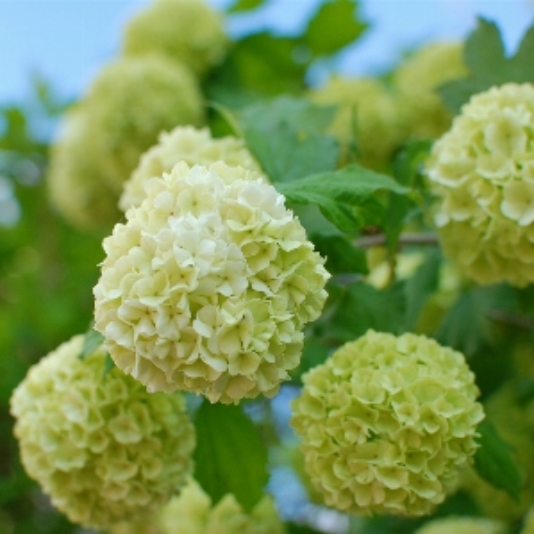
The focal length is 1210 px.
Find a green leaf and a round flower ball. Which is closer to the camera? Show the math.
Green leaf: pixel (345, 195), depth: about 42.2 cm
Round flower ball: pixel (209, 284), depth: about 36.2 cm
Comparison: 36.2 < 42.2
Answer: round flower ball
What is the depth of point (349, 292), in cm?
47.2
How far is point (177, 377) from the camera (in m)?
0.370
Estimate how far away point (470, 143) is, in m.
0.465
